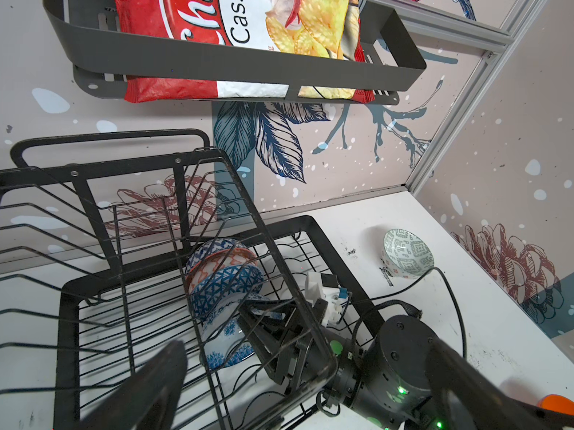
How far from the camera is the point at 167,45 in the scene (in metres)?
0.202

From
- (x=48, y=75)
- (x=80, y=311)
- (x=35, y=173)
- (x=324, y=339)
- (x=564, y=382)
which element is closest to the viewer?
(x=324, y=339)

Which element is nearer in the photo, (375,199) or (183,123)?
(183,123)

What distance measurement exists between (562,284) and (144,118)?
91.4 centimetres

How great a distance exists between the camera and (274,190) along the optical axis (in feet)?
2.013

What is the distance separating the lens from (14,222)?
42.2cm

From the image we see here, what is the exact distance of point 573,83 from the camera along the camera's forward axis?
451 millimetres

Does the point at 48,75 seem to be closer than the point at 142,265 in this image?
Yes

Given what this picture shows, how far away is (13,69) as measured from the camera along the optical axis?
307 mm

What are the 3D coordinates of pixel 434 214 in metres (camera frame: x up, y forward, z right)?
(0.001, 0.793, 0.498)

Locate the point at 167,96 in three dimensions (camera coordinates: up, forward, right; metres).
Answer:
(0.104, 0.237, -0.110)

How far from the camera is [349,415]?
36.5cm

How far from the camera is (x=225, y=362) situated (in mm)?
360

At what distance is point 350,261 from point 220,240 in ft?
0.997

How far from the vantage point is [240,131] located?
477 mm

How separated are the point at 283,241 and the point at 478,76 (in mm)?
631

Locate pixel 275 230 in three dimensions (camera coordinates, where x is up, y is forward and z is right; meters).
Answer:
(-0.029, 0.503, -0.022)

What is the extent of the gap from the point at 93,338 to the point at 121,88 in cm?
32.6

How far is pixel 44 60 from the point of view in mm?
313

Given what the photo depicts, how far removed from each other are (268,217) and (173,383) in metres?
0.540

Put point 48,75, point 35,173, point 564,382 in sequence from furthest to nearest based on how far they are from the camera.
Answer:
point 564,382 > point 48,75 > point 35,173

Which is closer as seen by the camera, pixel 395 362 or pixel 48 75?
pixel 395 362

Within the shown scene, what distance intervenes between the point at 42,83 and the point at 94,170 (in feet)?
0.533
